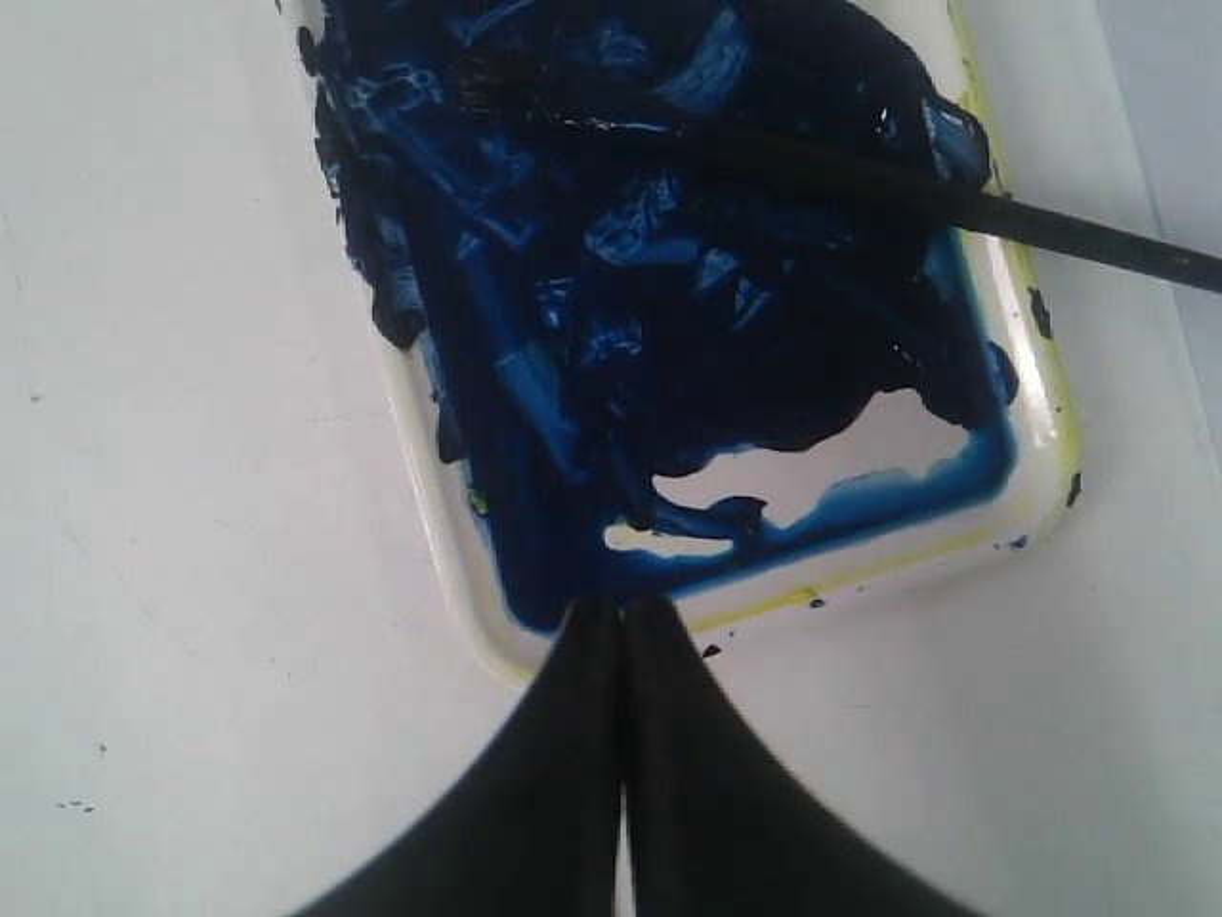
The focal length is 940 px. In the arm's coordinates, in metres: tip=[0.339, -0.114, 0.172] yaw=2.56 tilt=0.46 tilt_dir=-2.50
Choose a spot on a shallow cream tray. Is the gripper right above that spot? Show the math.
Shallow cream tray: at (443, 556)
Going straight down, the gripper lands at: (526, 564)
Error right in the image ~ -0.023 m
Error up in the image ~ 0.003 m
Image right, in the arm's axes = (cos(yaw), sin(yaw)) = (cos(2.56), sin(2.56)) = (-0.836, 0.549)
Image up, in the arm's axes = (-sin(yaw), cos(yaw)) = (-0.549, -0.836)
Move = error right * image right + error up * image up = -0.023 * (-0.836, 0.549) + 0.003 * (-0.549, -0.836) = (0.018, -0.015) m
Goal = tip + move = (0.339, -0.114) + (0.018, -0.015) = (0.357, -0.129) m
Distance to move = sqrt(0.018**2 + (-0.015)**2) = 0.023 m
Lined up (within 0.02 m)? 0.023 >= 0.02, so no
